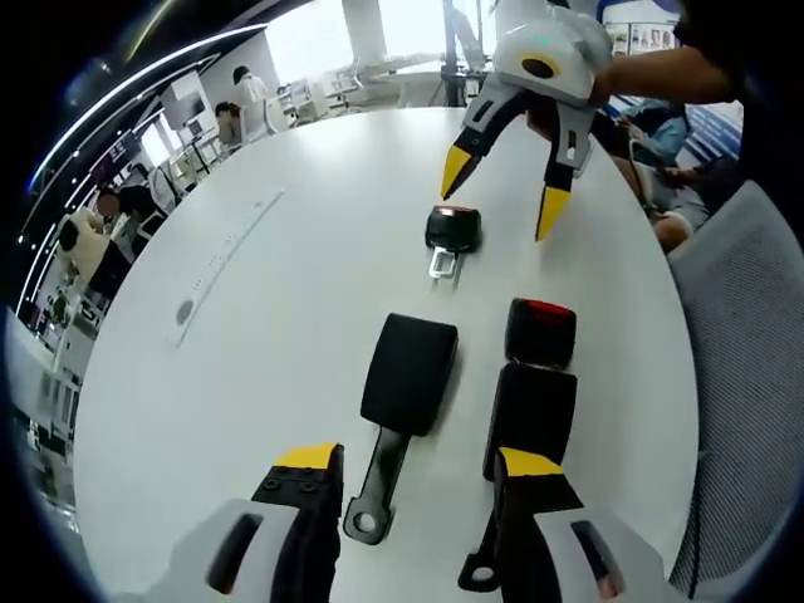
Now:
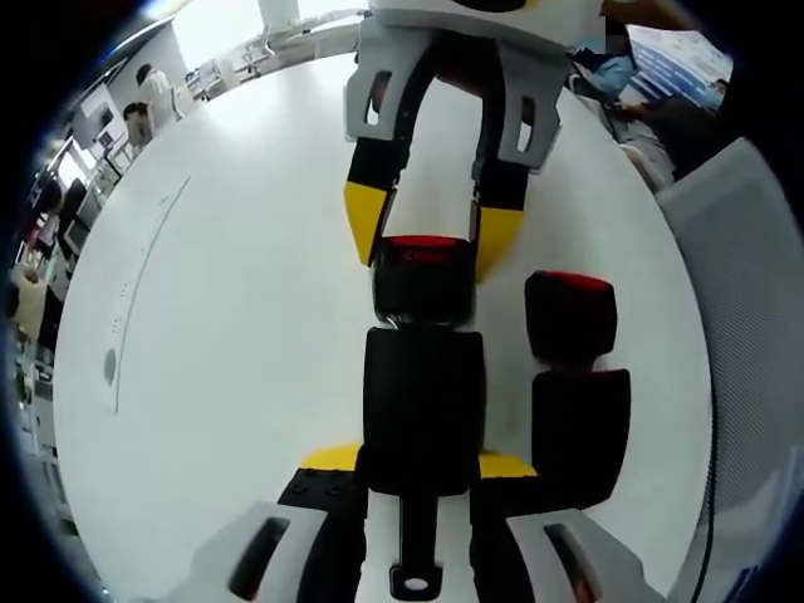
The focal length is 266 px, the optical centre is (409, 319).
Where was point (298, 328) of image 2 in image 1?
[339, 322]
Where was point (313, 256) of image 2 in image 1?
[360, 279]
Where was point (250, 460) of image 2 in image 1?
[279, 400]
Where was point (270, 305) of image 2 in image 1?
[324, 305]
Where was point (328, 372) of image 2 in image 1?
[350, 352]
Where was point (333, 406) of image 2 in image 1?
[347, 374]
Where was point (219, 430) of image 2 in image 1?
[263, 377]
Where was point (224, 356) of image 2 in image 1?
[283, 330]
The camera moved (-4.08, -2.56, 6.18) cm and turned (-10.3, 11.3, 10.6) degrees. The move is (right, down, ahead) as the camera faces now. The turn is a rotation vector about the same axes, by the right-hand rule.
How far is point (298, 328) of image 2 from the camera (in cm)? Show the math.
In image 1: (339, 322)
Lens distortion: small
With the camera's turn undone = (339, 322) rotated by (10.3, -11.3, -10.6) degrees = (275, 291)
Parallax in y = 291 − 328 = -37 px
Pixels from centre = 291 − 319 = -28 px
Depth = (focal length × move down − pixels from centre × move ahead) ÷ parallax = (266 × (-2.56) − (-28) × 6.18) ÷ (-37) = (-680.96 − (-173.04)) ÷ (-37) = -507.92 ÷ (-37) = 13.7 cm
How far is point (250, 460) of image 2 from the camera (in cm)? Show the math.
In image 1: (279, 400)
Lens distortion: too large to triangulate
Depth by eye ≈ 11.5 cm
